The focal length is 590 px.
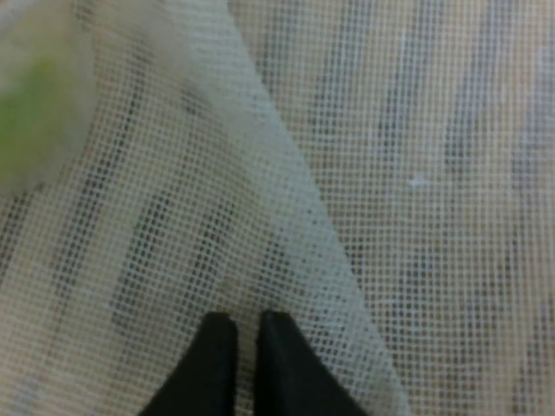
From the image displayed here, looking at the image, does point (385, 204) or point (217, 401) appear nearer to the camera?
point (217, 401)

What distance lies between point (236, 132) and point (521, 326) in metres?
0.066

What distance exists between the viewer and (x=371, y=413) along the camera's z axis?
0.115 m

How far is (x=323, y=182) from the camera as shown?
11.8 centimetres

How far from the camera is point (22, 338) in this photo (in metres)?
0.118

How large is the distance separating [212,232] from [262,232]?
0.40 inches

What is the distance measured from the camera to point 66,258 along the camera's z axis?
120 millimetres

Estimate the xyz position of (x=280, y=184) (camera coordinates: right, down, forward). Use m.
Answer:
(0.001, -0.005, 0.120)

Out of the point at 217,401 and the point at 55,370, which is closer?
the point at 217,401

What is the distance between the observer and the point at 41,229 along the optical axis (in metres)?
0.121

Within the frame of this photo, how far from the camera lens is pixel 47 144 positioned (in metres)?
0.122

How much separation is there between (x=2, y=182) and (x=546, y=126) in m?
0.109

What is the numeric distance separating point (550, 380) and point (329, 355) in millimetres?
40

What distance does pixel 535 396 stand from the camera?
0.372 ft

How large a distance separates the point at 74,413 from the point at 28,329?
0.063 ft

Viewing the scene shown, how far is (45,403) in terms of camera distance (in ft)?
0.380

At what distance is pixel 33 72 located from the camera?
12.2 cm

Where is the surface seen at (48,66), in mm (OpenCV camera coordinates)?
(-48, -30, 122)

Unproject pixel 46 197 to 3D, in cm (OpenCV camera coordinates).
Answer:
(-4.8, -0.2, 12.2)
